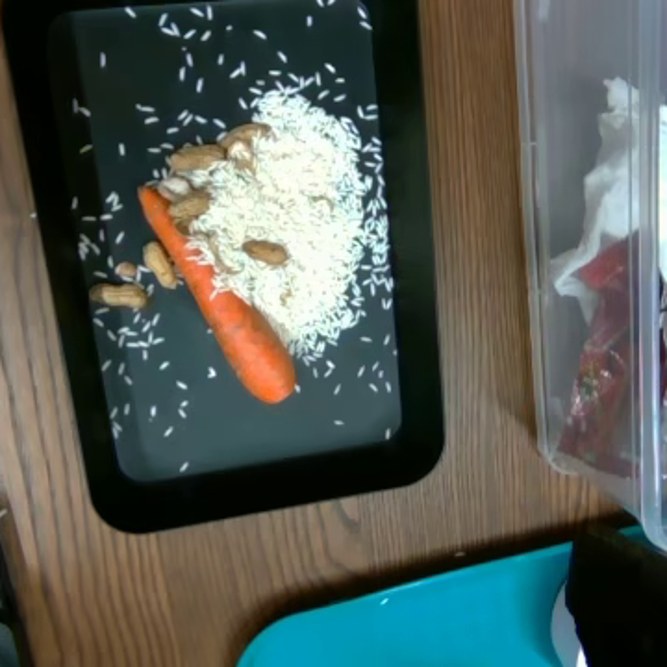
[request] To grab the carrot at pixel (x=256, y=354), do I steer left or right?
[A] right [B] left
[reply] [B] left
[request] Are the gripper fingertips closer than 200 mm to the black tray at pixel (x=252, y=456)?
[A] Yes [B] No
[reply] [B] No
[request] how far forward along the approach axis is the carrot relative to the finger tips
[A] 1112 mm [B] 632 mm [C] 359 mm [D] 204 mm
[reply] [D] 204 mm
